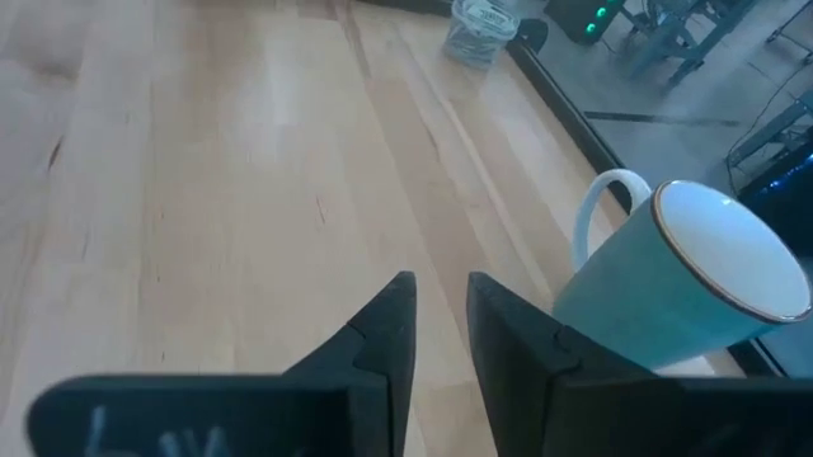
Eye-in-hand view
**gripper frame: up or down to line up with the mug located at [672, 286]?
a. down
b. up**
a.

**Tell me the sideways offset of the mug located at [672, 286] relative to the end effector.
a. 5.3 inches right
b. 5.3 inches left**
a.

